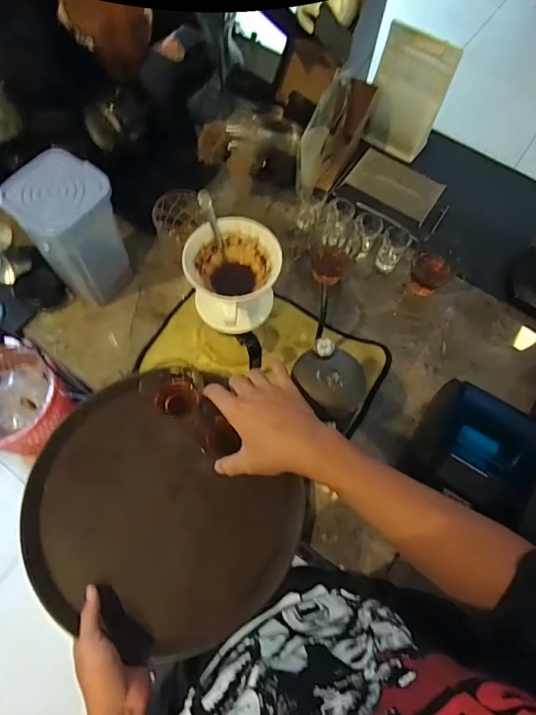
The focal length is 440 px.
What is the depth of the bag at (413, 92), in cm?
77.3
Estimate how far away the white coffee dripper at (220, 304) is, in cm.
55.6
